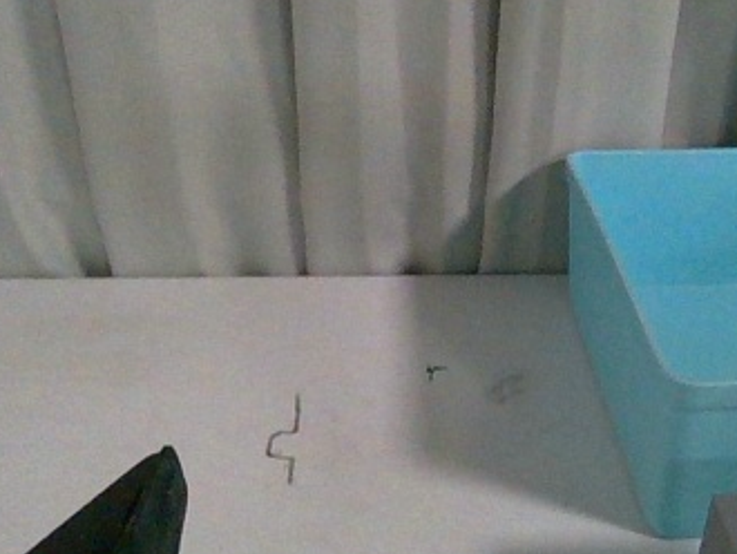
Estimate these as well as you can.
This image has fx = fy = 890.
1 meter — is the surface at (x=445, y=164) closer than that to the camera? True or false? True
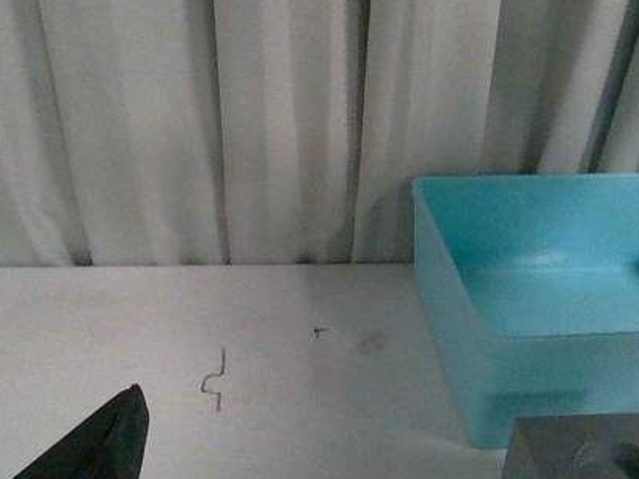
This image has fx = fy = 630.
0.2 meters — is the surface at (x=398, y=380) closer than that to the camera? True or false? False
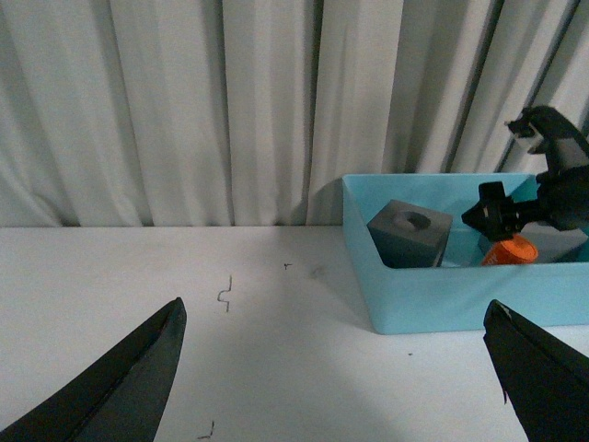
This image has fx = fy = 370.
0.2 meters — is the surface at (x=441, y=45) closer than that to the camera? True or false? False
